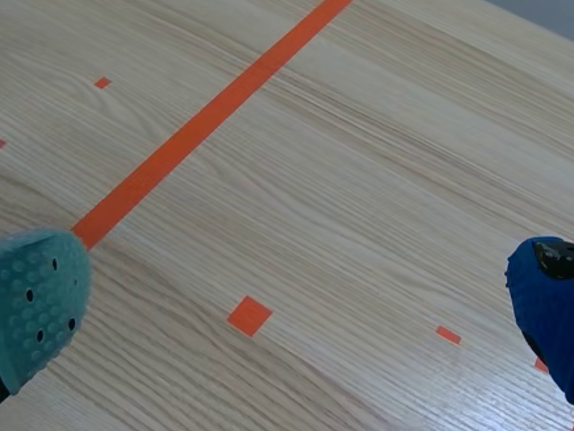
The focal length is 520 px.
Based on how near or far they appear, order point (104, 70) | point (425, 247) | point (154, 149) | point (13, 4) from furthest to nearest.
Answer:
point (13, 4), point (104, 70), point (154, 149), point (425, 247)

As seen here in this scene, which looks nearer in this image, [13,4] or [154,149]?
[154,149]

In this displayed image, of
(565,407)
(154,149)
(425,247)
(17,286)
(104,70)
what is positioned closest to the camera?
(17,286)

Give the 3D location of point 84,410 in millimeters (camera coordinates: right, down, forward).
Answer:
(-105, 102, 277)

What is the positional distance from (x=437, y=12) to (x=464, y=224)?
0.766 ft

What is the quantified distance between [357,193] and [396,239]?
1.73 inches

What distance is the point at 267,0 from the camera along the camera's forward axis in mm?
467

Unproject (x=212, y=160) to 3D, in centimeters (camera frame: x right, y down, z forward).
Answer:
(-5.1, -3.8, 36.9)

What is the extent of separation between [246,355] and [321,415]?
54 mm

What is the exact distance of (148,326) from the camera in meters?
0.30

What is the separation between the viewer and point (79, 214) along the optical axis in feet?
1.12

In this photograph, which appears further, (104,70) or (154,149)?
(104,70)

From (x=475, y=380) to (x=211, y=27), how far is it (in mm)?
344

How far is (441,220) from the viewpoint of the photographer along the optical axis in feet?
1.15

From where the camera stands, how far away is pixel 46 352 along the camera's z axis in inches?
3.99

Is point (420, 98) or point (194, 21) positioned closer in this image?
point (420, 98)

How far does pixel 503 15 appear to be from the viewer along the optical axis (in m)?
0.48

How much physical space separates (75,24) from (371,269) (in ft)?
1.02

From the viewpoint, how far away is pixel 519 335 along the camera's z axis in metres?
0.31

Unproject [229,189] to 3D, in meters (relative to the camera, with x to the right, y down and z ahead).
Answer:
(-0.038, -0.017, 0.356)

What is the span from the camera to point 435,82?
1.389ft

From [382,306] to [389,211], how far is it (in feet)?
0.23

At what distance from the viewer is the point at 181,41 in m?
0.43
